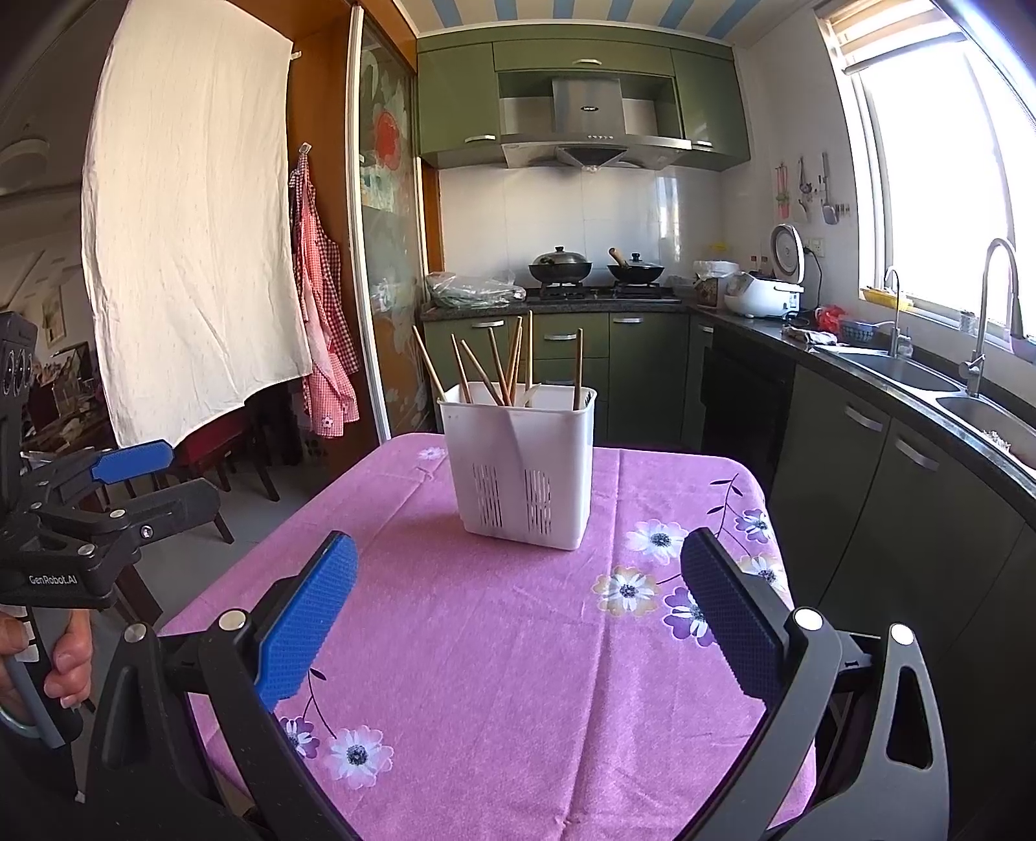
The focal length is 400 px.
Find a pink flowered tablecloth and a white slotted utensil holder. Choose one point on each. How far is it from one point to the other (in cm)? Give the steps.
Pink flowered tablecloth: at (492, 634), depth: about 30.2 cm
White slotted utensil holder: at (524, 466), depth: about 36.5 cm
Gap across the image: about 14.0 cm
Depth gap = 36.5 - 30.2 = 6.3 cm
Distance = sqrt(gap across the image^2 + depth gap^2) = sqrt(14.0^2 + 6.3^2) = 15.4 cm
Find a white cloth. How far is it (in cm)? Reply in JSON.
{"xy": [194, 259], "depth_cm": 73.8}
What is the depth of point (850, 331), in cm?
91.7
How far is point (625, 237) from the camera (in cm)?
206.5
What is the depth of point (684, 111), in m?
1.414
